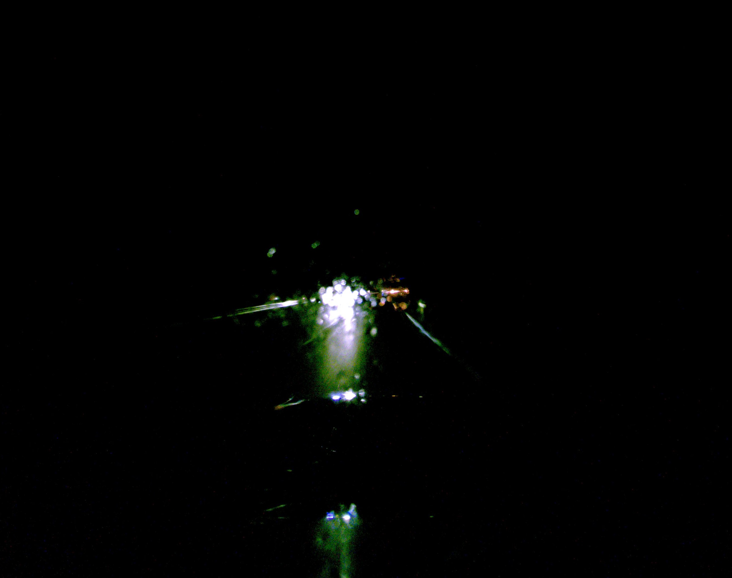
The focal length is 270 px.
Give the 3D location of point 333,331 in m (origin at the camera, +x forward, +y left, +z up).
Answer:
(9.97, 1.35, -1.59)

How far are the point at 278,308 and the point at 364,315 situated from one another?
5.46m

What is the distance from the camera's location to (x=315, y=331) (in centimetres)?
997

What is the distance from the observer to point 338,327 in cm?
1085

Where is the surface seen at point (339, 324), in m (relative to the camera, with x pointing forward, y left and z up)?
(12.04, 1.37, -1.63)

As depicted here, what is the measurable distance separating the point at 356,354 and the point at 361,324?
537cm

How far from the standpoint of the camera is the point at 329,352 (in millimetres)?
6745

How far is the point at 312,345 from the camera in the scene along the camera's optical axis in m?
7.57

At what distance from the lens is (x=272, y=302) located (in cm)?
1700

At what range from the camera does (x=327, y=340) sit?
830cm

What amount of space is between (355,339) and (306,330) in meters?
2.68

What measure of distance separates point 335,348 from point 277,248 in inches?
456

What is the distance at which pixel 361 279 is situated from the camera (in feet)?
234

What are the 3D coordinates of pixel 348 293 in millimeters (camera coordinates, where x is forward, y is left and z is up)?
(26333, 2141, -561)

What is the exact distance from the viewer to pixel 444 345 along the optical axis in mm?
7271

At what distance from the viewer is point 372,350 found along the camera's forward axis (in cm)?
699
